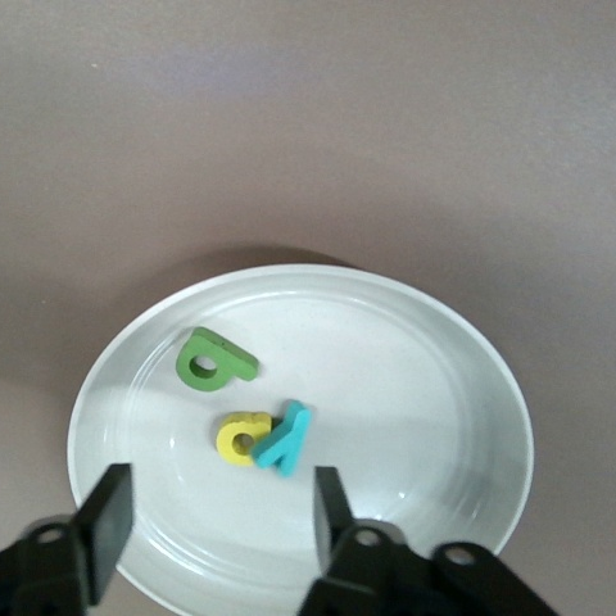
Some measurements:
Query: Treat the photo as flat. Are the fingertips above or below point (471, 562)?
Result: In the photo, the fingertips are above point (471, 562).
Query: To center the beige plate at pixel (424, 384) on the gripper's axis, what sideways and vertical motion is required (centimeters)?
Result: Aligning the claw with the beige plate at pixel (424, 384) in the end effector's frame takes 8 centimeters right and 2 centimeters up.
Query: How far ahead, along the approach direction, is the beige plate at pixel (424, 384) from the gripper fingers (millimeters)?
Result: 53 millimeters from the fingertips.
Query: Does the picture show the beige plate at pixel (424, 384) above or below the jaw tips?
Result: The beige plate at pixel (424, 384) appears above the jaw tips in the picture.
